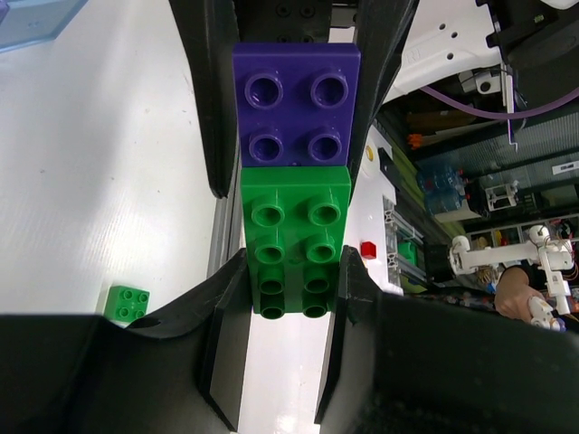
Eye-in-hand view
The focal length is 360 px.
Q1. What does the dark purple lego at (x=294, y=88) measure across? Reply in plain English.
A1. I'd put it at 1.2 inches.

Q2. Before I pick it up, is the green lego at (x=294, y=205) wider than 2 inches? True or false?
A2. False.

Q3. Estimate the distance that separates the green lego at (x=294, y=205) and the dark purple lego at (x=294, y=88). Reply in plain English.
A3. Looks like 1.3 inches.

